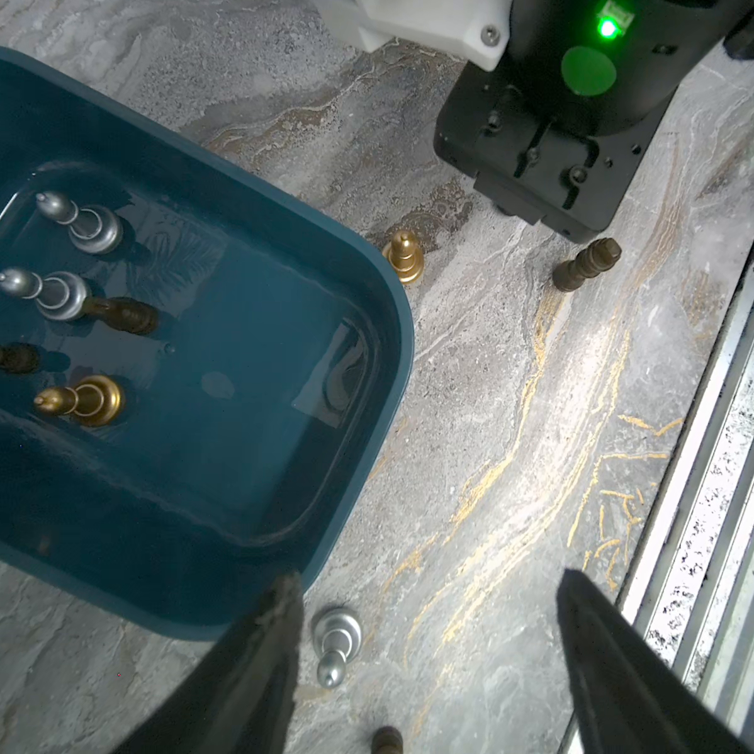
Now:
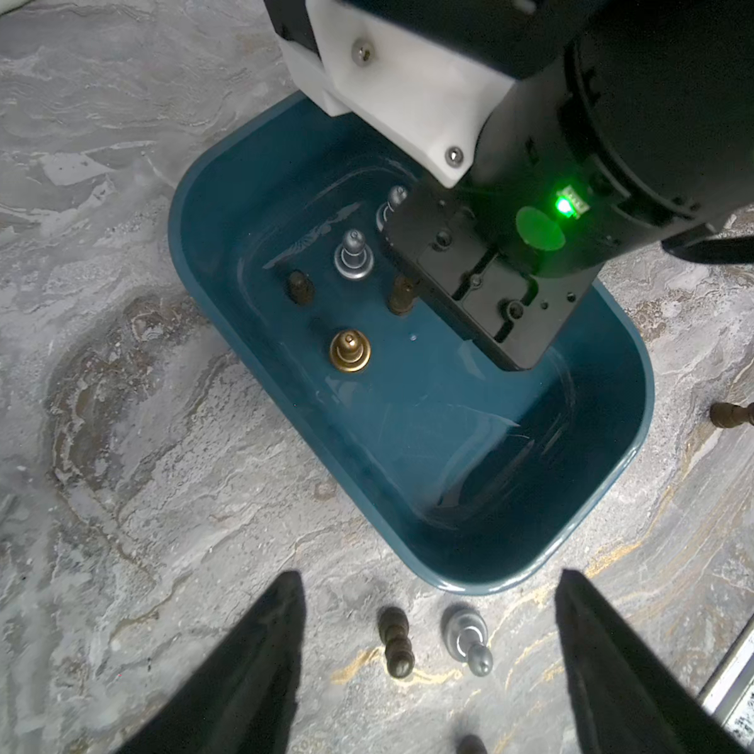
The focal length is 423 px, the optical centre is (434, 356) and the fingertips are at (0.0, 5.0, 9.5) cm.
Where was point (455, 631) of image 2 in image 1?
[320, 637]
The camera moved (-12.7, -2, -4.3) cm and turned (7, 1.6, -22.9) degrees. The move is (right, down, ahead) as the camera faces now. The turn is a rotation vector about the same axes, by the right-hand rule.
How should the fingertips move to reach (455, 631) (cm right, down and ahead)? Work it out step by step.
Same point in image 1: (320, 637)
Lens distortion: small
Corrected for the turn = (320, 637) rotated by (-7, -1.6, 22.9) degrees = (175, 642)
Disparity in x = 175 - 455 = -280 px
Pixels from centre = 175 - 434 = -259 px
Depth = (focal length * move right - pixels from centre * move ahead) / disparity = (423 * (-12.7) - (-259) * (-4.3)) / (-280) = (-5372.1 - 1113.7) / (-280) = -6485.8 / (-280) = 23.2 cm
Right of the camera ~ 1.2 cm
Down from the camera ~ 14.2 cm
Offset = (right, down, depth) - fingertips = (1.2, 14.2, 23.2) - (0.0, 5.0, 9.5) = (1.2, 9.2, 13.7) cm
Between the fingers? no
